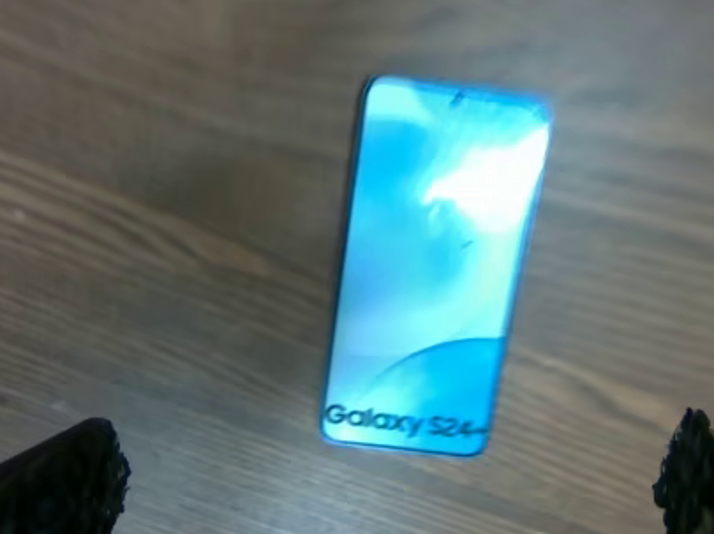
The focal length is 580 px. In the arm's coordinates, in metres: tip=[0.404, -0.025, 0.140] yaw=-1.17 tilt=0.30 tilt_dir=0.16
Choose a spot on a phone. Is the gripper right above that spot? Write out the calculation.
Phone: at (452, 138)
Spot straight below the gripper: (376, 274)
Error right in the image ~ 0.030 m
Error up in the image ~ 0.057 m
Image right, in the arm's axes = (cos(yaw), sin(yaw)) = (cos(-1.17), sin(-1.17)) = (0.390, -0.921)
Image up, in the arm's axes = (-sin(yaw), cos(yaw)) = (0.921, 0.390)
Move = error right * image right + error up * image up = 0.030 * (0.390, -0.921) + 0.057 * (0.921, 0.390) = (0.064, -0.005) m
New position = tip + move = (0.404, -0.025) + (0.064, -0.005) = (0.468, -0.030) m
Length of the move = sqrt(0.064**2 + (-0.005)**2) = 0.064 m
Lined up (within 0.02 m)? 0.064 >= 0.02, so no
